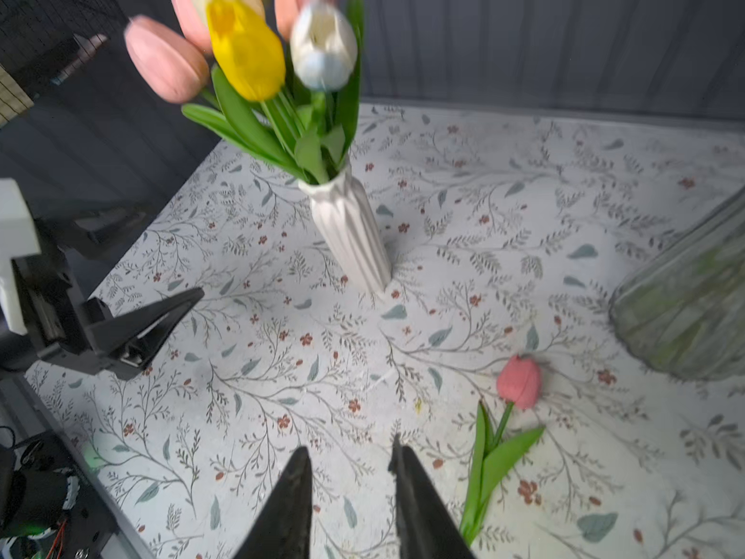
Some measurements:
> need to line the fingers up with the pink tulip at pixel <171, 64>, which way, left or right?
left
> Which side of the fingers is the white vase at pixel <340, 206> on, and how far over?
0.7 inches to the left
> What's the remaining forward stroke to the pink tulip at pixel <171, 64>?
approximately 6.2 inches
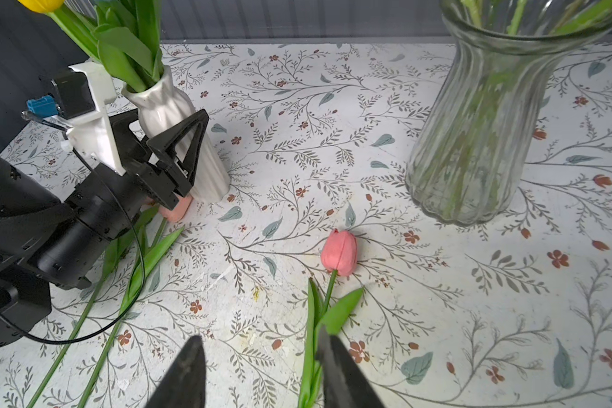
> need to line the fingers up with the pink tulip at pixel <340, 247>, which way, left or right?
right
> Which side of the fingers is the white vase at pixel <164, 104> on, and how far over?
4.3 inches to the left
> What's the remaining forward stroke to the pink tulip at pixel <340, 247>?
approximately 7.6 inches
